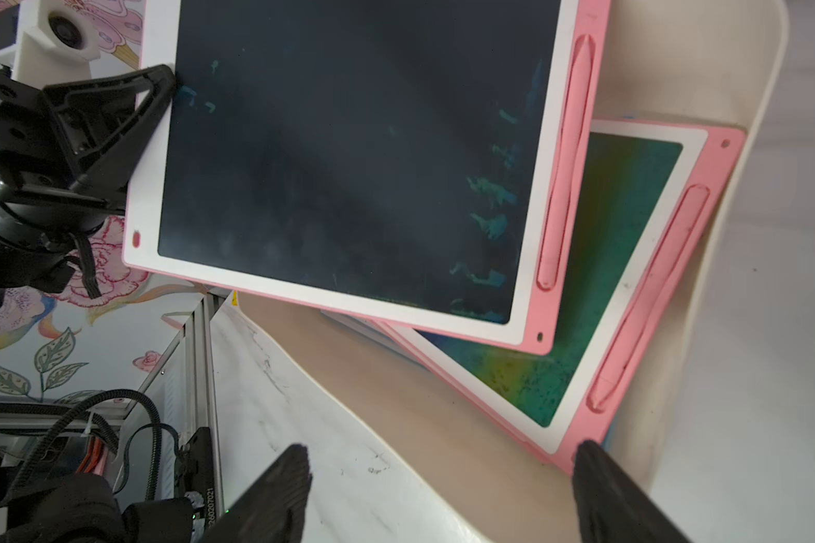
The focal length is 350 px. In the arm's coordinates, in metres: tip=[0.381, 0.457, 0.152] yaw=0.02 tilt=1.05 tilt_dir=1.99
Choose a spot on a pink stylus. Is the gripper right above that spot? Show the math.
Pink stylus: pixel (575, 109)
Where the gripper would land: (560, 466)
Gap right in the image ≈ 0.049 m
Gap up in the image ≈ 0.144 m
Image right, in the arm's axes = (cos(yaw), sin(yaw)) = (cos(0.02), sin(0.02)) = (1.000, 0.020)
Image up, in the arm's axes = (-sin(yaw), cos(yaw)) = (-0.020, 1.000)
Move = gap right × image right + gap up × image up = 0.049 × (1.000, 0.020) + 0.144 × (-0.020, 1.000) = (0.046, 0.145) m
Target = tip + move = (0.381, 0.457) + (0.046, 0.145) = (0.427, 0.602) m
Length of the move = √(0.046² + 0.145²) = 0.152 m
Lined up (within 0.02 m)? 0.152 ≥ 0.02, so no
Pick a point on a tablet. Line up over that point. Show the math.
Tablet: pixel (361, 165)
Where the gripper would land: (560, 466)
Gap right in the image ≈ -0.057 m
Gap up in the image ≈ 0.137 m
Image right, in the arm's axes = (cos(yaw), sin(yaw)) = (cos(0.02), sin(0.02)) = (1.000, 0.020)
Image up, in the arm's axes = (-sin(yaw), cos(yaw)) = (-0.020, 1.000)
Move = gap right × image right + gap up × image up = -0.057 × (1.000, 0.020) + 0.137 × (-0.020, 1.000) = (-0.060, 0.136) m
Target = tip + move = (0.381, 0.457) + (-0.060, 0.136) = (0.321, 0.593) m
Length of the move = √((-0.060)² + 0.136²) = 0.149 m
Already lined up (within 0.02 m)? 0.149 ≥ 0.02, so no
